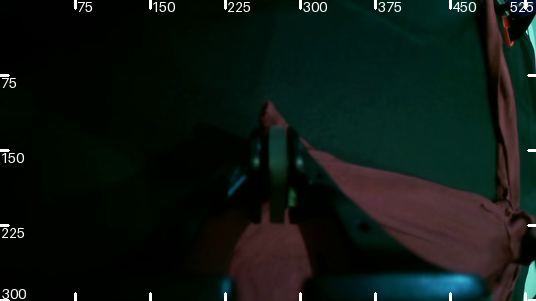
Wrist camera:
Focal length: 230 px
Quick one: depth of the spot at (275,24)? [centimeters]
approx. 18.3 centimetres
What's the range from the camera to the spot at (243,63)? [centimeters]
approx. 17.1 centimetres
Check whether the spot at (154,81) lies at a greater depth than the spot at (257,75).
no
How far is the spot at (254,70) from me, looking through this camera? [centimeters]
approx. 17.5 centimetres
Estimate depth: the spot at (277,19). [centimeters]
approx. 18.3 centimetres
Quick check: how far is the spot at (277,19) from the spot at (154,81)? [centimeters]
approx. 10.8 centimetres
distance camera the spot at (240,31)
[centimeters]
approx. 16.9 centimetres
